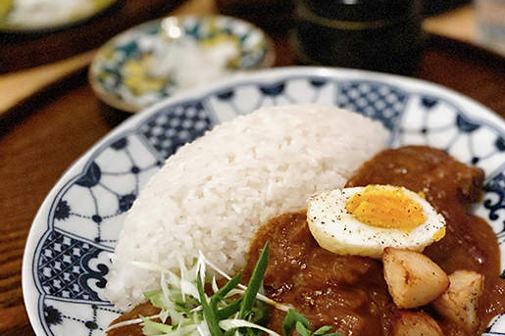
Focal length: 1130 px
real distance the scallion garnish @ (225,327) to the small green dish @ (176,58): 23.1 centimetres
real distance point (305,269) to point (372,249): 2.9 centimetres
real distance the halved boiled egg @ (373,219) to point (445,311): 5.1 centimetres
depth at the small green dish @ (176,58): 63.0 centimetres
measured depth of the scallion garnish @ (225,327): 44.9 centimetres
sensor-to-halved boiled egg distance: 47.5 centimetres
